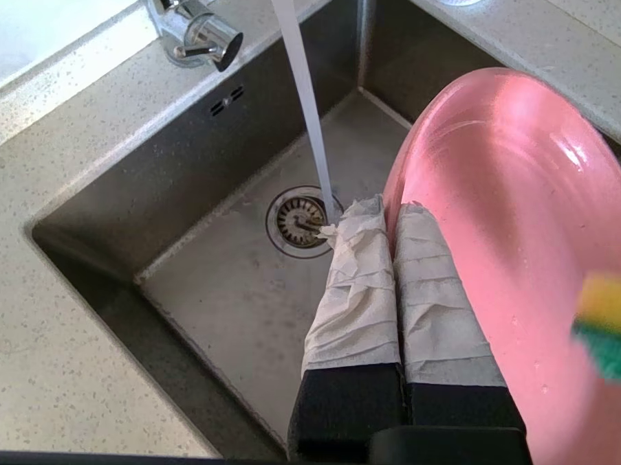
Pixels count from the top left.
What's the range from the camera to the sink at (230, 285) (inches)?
about 23.0 in
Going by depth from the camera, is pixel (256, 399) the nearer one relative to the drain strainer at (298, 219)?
yes
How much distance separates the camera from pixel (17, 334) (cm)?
about 38.2 cm
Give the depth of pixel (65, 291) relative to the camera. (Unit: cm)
about 39.7 cm
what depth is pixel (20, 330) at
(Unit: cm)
about 38.3 cm
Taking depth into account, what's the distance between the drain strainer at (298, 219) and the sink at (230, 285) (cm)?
about 12.9 cm
